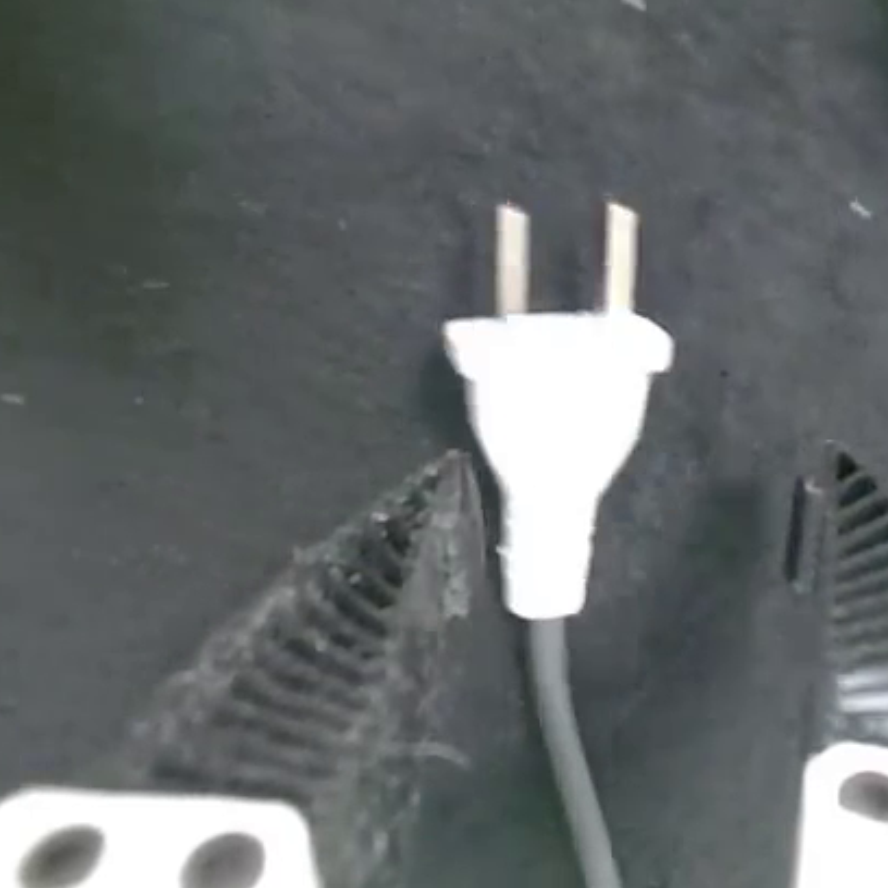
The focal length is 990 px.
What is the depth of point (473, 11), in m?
0.117
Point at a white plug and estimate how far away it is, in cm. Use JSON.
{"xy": [556, 379], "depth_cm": 11.5}
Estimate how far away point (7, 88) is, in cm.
11.1
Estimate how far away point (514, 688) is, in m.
0.132
